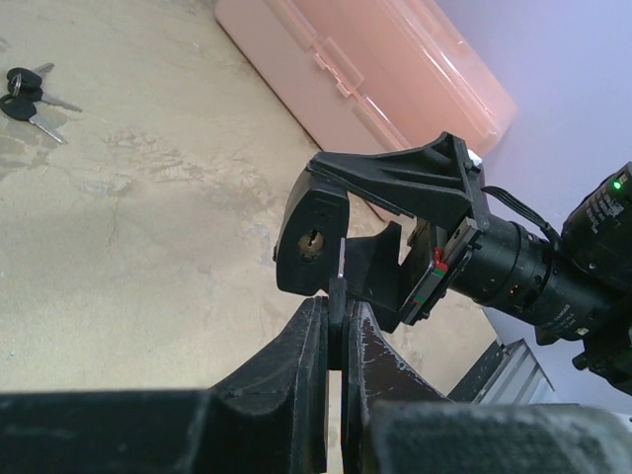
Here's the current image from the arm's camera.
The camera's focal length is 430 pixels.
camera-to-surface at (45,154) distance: 383 mm
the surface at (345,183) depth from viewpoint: 209 mm
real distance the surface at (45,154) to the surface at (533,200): 631 mm
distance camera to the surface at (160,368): 347 mm
